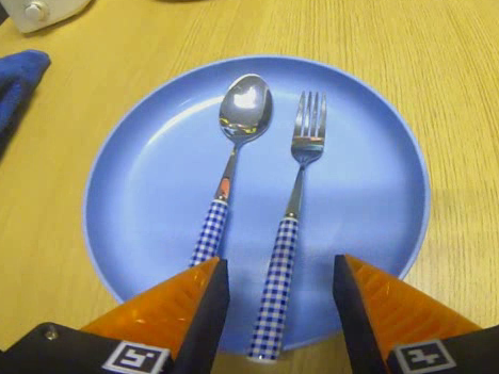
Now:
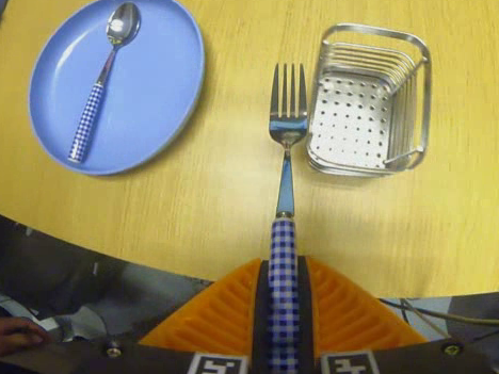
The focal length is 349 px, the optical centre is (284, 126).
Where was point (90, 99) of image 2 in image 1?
[206, 225]
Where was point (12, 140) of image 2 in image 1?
[50, 276]
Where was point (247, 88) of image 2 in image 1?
[476, 200]
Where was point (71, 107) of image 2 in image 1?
[168, 235]
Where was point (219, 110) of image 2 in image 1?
[445, 237]
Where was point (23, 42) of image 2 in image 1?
[71, 125]
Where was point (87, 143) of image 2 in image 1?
hidden
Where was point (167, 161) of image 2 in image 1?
hidden
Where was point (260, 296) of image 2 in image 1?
on the gripper
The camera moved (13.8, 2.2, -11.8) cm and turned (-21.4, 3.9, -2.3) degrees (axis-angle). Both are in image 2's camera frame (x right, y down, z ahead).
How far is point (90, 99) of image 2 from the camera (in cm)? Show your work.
In image 1: (206, 225)
Lens distortion: too large to triangulate
Depth ≈ 30.8 cm
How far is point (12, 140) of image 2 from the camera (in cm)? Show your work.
In image 1: (50, 276)
Lens distortion: too large to triangulate
Depth ≈ 31.9 cm
